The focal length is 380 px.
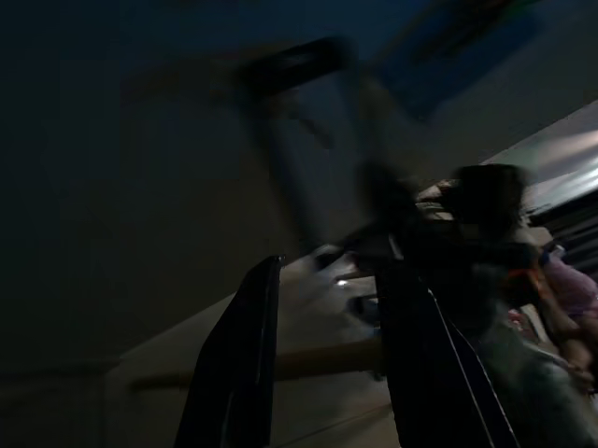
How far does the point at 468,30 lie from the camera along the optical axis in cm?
21.4

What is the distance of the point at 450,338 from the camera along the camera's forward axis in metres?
0.074

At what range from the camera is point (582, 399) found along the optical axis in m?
0.279

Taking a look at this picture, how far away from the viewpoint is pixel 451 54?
22.9 cm

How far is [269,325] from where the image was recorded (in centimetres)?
8.1

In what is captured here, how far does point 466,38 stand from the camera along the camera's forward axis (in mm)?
219

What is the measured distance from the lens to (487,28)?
0.707ft
